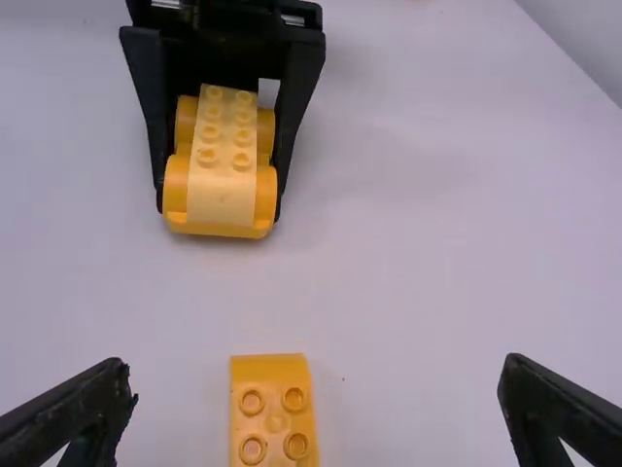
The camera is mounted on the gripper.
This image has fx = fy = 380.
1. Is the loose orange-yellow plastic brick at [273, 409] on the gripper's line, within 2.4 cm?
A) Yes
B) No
B
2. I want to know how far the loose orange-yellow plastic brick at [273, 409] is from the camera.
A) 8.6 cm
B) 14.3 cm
B
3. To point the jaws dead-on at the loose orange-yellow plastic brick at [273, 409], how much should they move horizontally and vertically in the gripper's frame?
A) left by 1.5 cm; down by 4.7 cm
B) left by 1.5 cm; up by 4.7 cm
A
